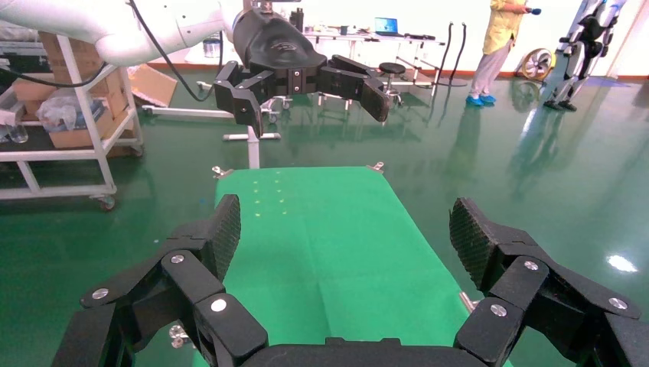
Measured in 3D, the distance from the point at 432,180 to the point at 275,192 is 165cm.
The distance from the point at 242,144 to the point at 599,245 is 240cm.
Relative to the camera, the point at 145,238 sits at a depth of 164cm.
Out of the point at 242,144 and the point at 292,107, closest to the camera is the point at 242,144.
